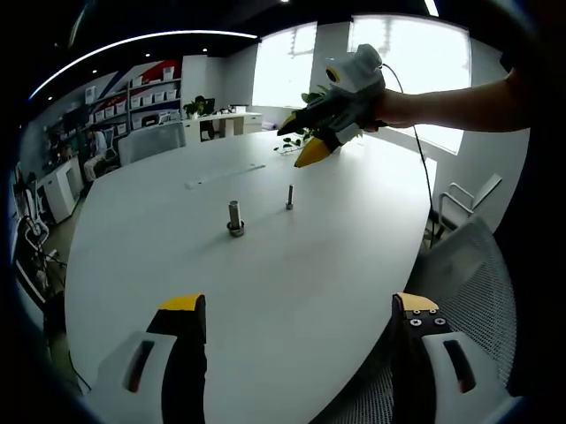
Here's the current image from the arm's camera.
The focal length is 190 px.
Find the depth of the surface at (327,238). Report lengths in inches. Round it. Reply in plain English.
In this image, the depth of the surface at (327,238) is roughly 14 in.
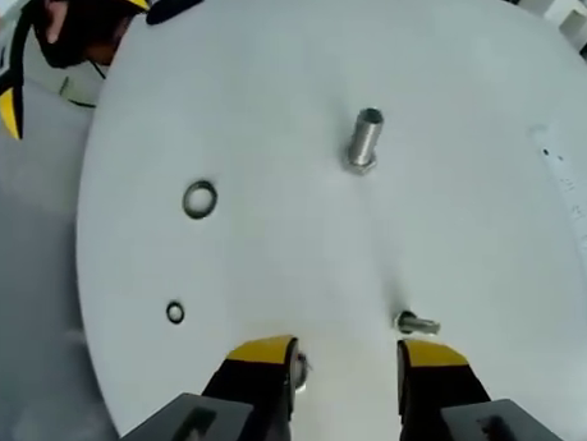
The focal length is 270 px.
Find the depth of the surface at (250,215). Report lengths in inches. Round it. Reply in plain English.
In this image, the depth of the surface at (250,215) is roughly 9 in.
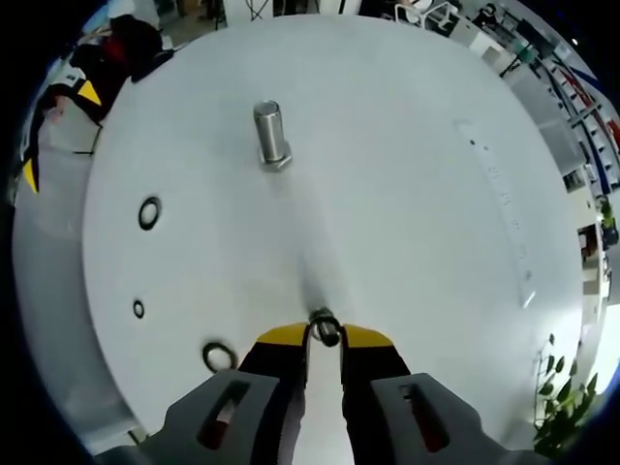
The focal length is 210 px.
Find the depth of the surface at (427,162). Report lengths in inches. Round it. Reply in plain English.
In this image, the depth of the surface at (427,162) is roughly 8 in.
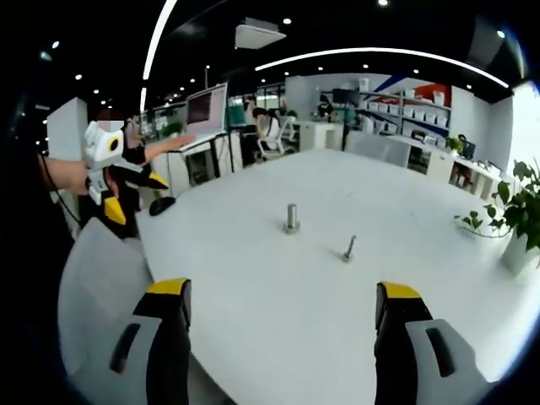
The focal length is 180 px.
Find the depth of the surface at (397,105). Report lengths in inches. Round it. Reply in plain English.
In this image, the depth of the surface at (397,105) is roughly 137 in.
